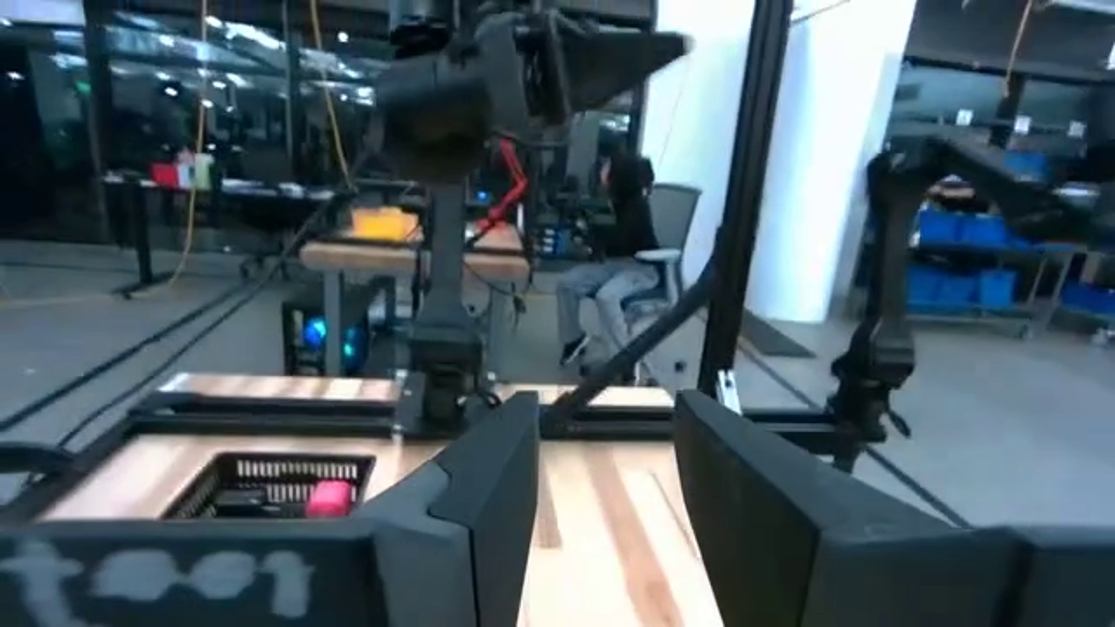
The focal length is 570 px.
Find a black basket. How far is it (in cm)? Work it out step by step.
Position in the image: (281, 472)
Edge pixels: (265, 453), (269, 501)
Apparent size = √((269 − 265)² + (501 − 453)²) = 48 px
Physical size ≈ 4.8 cm
Distance from the camera = focal length × physical size / apparent size = 570 × 4.8 / 48 = 57.0 cm
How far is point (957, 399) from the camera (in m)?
3.33
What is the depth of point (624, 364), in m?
0.75
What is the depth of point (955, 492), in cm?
232.7
